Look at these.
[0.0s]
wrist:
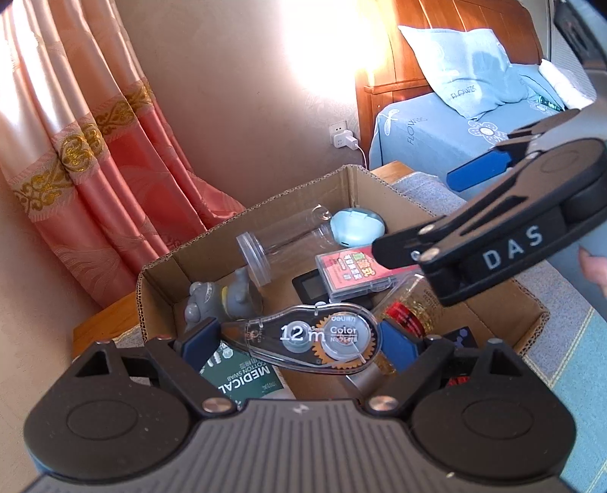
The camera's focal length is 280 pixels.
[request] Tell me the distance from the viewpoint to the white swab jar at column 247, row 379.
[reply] About 16.6 cm.
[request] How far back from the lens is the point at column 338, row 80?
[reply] I'd say 95.4 cm.
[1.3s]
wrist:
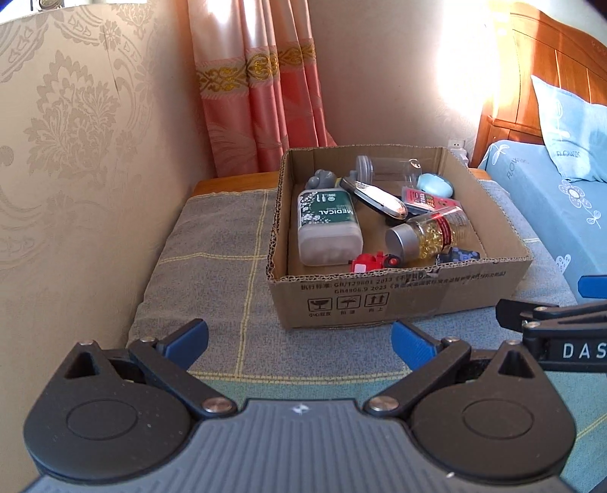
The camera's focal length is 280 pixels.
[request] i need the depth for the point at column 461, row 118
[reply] 97.9 cm.
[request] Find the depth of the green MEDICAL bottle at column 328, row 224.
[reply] About 27.9 cm.
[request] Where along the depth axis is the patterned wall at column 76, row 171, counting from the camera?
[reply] The patterned wall at column 76, row 171 sits about 21.2 cm away.
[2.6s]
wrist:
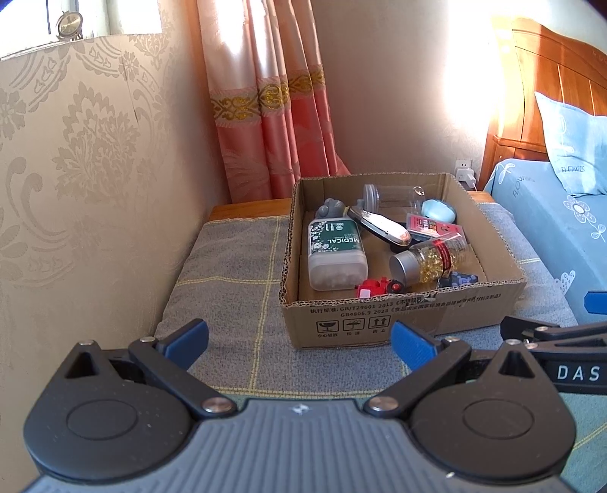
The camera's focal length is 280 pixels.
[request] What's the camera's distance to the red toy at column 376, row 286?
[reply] It's about 29.0 cm away.
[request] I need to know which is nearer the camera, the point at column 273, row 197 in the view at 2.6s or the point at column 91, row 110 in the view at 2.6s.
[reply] The point at column 91, row 110 in the view at 2.6s is in front.
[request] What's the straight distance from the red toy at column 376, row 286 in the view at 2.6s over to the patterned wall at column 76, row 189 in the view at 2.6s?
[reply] Just about 32.9 cm.
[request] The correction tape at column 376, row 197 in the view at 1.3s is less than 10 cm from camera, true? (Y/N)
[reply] N
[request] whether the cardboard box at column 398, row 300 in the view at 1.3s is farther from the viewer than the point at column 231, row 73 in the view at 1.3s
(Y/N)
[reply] N
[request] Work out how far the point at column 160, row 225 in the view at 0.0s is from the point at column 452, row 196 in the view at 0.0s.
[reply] roughly 58.8 cm
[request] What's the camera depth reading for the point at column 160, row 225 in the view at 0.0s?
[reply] Roughly 59.5 cm from the viewpoint.
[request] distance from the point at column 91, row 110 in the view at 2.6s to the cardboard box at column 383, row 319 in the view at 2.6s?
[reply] I'd say 37.3 cm.
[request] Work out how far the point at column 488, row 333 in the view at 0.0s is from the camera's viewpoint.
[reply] 19.0 cm or so.
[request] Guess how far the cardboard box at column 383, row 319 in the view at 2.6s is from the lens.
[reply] It's 24.6 cm away.
